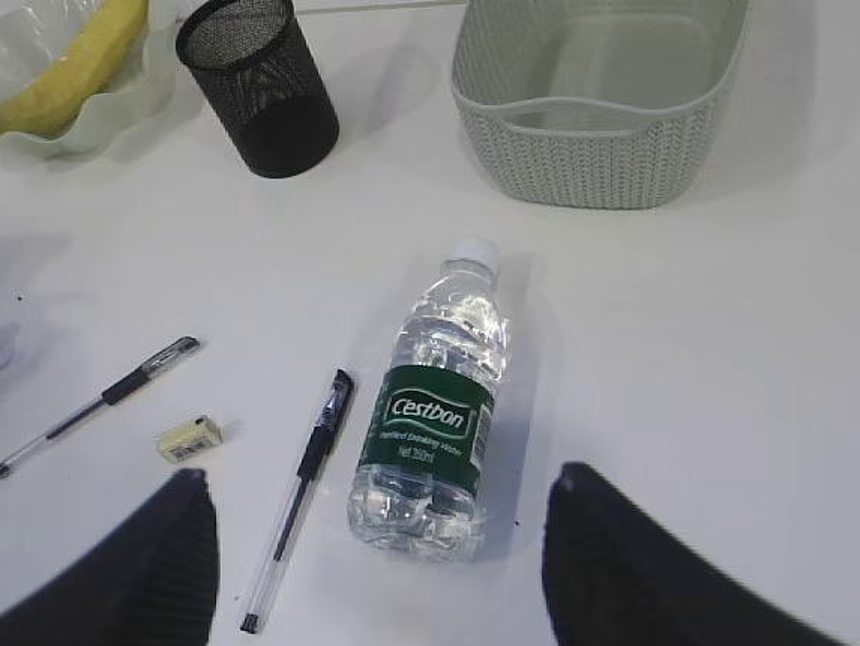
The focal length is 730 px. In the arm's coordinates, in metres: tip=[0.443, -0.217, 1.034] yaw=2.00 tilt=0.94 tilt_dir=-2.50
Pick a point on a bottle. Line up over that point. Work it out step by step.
Bottle: at (440, 407)
Going straight down, the gripper lands at: (524, 636)
Gap right in the image ≈ -0.024 m
Gap up in the image ≈ 0.097 m
Image right, in the arm's axes = (cos(yaw), sin(yaw)) = (cos(2.00), sin(2.00)) = (-0.416, 0.909)
Image up, in the arm's axes = (-sin(yaw), cos(yaw)) = (-0.909, -0.416)
Move = gap right × image right + gap up × image up = -0.024 × (-0.416, 0.909) + 0.097 × (-0.909, -0.416) = (-0.078, -0.062) m
New position = tip + move = (0.443, -0.217) + (-0.078, -0.062) = (0.365, -0.279) m
Length of the move = √((-0.078)² + (-0.062)²) = 0.100 m
Lined up before the move (within 0.02 m)? 0.100 ≥ 0.02, so no
